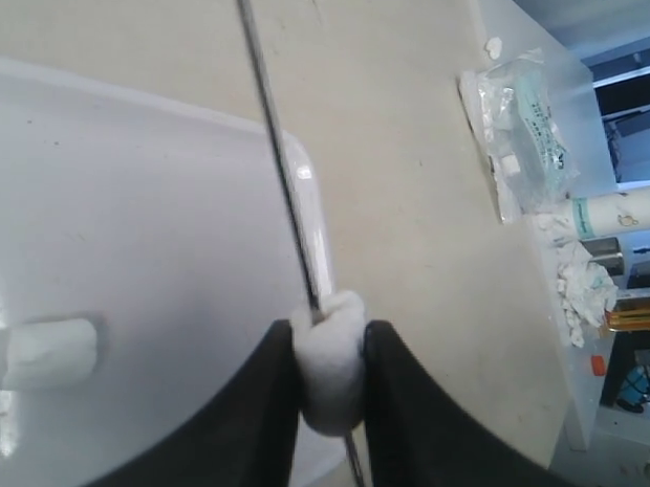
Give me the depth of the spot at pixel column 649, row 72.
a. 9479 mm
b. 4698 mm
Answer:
b
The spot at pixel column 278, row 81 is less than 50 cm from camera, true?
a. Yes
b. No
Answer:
a
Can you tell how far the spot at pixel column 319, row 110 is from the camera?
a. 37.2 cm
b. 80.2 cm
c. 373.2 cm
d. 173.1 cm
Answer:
a
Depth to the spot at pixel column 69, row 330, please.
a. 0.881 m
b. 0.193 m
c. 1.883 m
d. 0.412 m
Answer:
b
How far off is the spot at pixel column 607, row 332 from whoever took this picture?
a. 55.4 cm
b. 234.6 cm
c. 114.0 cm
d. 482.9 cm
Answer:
c
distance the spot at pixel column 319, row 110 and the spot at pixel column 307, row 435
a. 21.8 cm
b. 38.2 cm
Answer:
a
